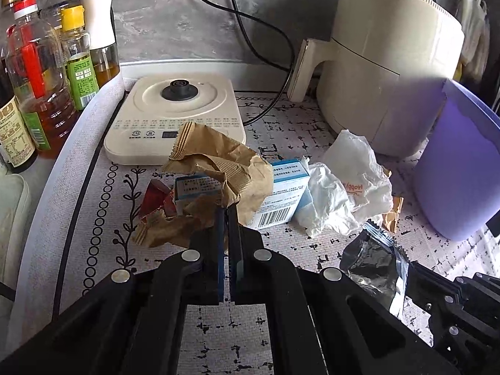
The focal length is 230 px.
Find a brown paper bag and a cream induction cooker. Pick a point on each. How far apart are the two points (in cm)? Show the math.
Brown paper bag: at (202, 149), depth: about 14.9 cm
Cream induction cooker: at (141, 136), depth: about 25.3 cm
Offset across the image: about 8.4 cm
Depth offset = 25.3 - 14.9 = 10.4 cm
Distance = sqrt(offset across the image^2 + depth offset^2) = sqrt(8.4^2 + 10.4^2) = 13.4 cm
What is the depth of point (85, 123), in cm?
26.7
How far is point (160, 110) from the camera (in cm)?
29.9
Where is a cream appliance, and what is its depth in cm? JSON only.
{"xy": [391, 53], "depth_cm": 20.0}
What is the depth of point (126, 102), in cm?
31.4
